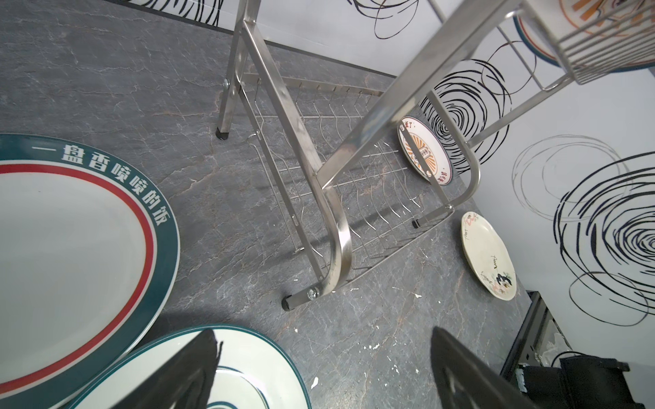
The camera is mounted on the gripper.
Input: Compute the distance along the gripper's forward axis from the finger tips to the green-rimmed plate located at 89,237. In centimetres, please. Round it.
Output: Approx. 11 cm.
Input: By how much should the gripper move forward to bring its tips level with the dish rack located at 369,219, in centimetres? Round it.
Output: 29 cm ahead.
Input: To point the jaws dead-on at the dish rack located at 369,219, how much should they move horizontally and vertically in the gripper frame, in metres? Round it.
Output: You'd move 0.08 m right and 0.11 m down.
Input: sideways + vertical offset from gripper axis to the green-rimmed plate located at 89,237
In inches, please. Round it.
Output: You'd move 8 in left and 1 in down.
